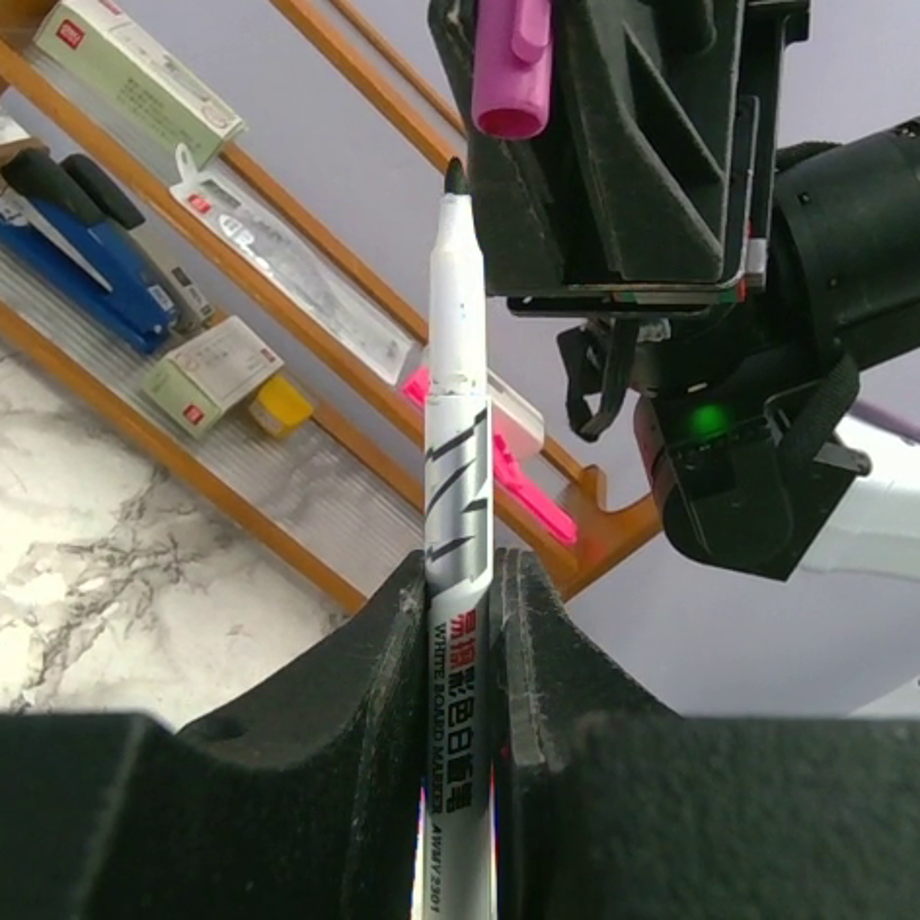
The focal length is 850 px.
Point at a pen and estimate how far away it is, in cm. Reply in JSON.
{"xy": [457, 377], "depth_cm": 13.0}
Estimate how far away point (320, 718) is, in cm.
7.6
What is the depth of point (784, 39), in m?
0.21
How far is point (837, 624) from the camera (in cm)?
79.2
